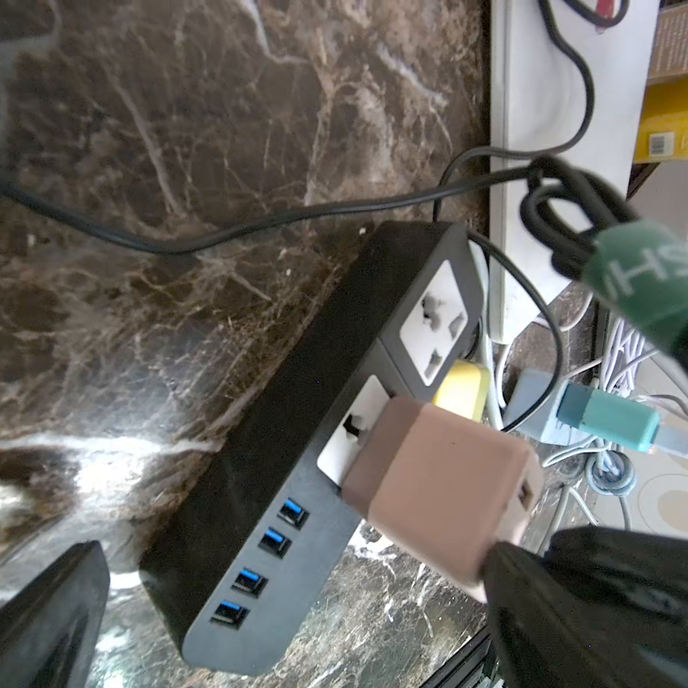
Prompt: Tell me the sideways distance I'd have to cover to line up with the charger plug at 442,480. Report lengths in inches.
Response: 1.7 inches right

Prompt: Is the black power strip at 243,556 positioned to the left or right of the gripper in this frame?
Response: Left

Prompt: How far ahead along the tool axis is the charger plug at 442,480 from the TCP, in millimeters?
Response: Roughly 19 millimeters

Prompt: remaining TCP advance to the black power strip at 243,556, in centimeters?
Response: Roughly 1.0 centimeters

